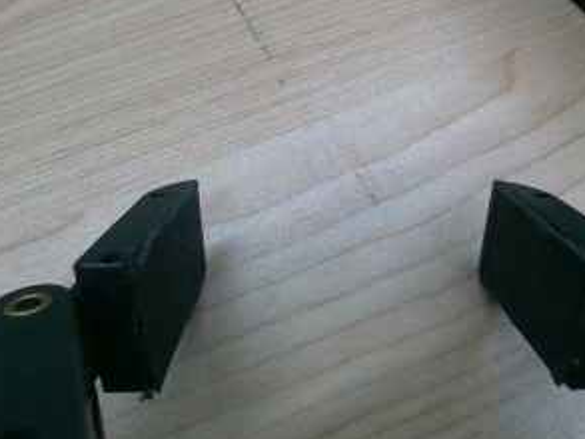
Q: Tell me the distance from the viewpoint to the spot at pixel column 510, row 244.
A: around 78 millimetres
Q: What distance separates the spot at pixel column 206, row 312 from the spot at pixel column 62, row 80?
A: around 86 millimetres
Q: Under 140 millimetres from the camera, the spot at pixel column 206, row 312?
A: yes
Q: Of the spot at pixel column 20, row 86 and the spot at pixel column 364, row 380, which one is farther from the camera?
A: the spot at pixel column 20, row 86
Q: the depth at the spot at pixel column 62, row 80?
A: around 133 millimetres
